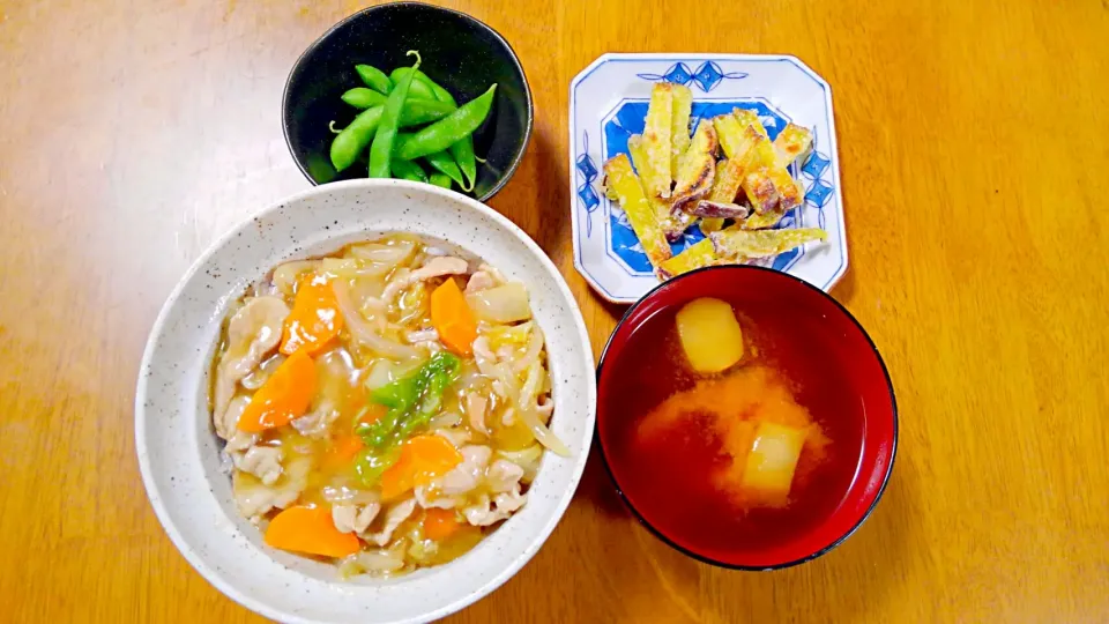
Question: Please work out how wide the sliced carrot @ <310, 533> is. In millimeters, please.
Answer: 16 millimetres

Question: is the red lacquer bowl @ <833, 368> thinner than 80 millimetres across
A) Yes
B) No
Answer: B)

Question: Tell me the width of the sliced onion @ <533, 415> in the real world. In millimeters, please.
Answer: 8 millimetres

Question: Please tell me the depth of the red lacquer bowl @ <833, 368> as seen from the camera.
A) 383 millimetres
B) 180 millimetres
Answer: A)

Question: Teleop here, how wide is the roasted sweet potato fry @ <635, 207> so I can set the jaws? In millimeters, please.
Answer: 11 millimetres

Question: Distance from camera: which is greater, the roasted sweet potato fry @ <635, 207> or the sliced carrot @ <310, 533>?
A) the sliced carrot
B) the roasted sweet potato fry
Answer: B)

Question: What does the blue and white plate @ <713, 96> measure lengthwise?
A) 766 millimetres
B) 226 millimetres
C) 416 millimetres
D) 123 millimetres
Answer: D)

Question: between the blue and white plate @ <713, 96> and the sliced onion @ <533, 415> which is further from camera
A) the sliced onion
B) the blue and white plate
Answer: B)

